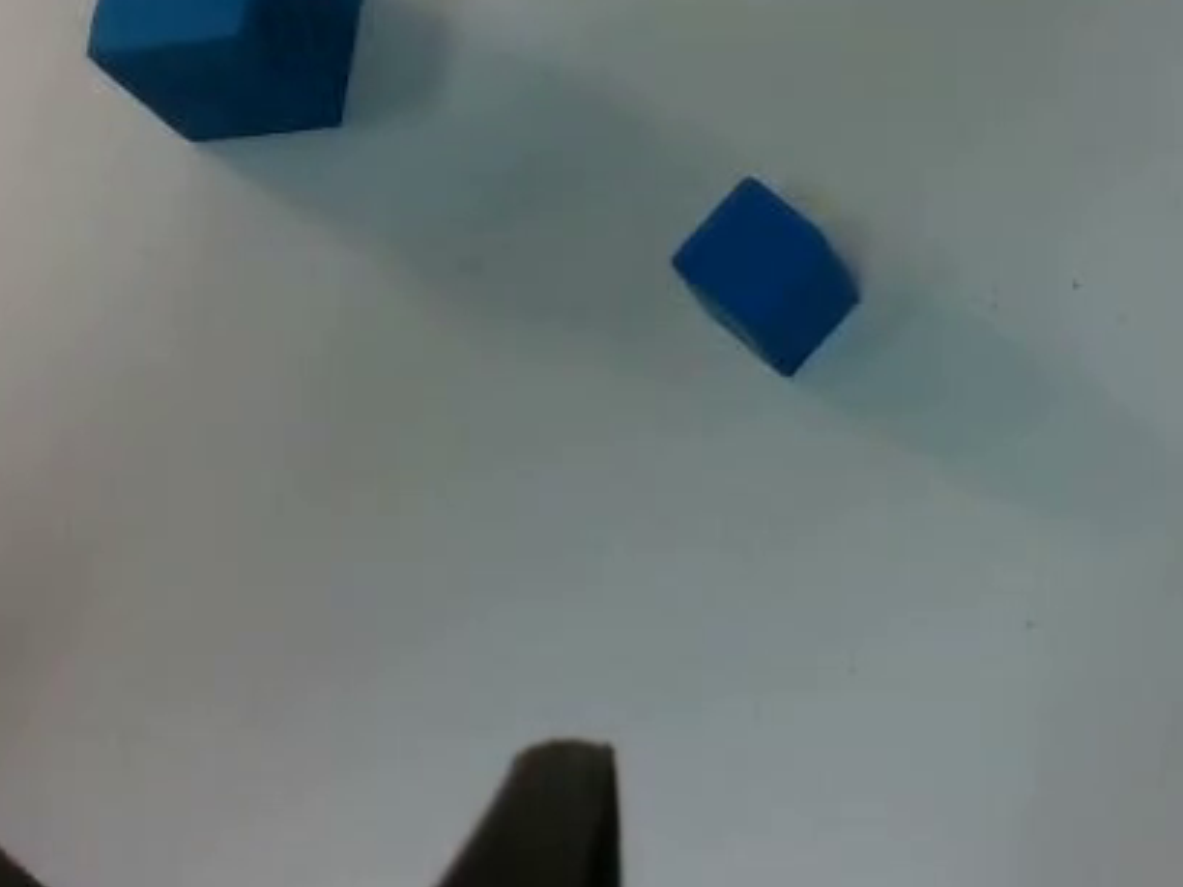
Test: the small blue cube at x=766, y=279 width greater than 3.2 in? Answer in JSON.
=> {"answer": false}
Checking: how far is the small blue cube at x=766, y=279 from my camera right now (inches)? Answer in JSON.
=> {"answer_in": 15.9}
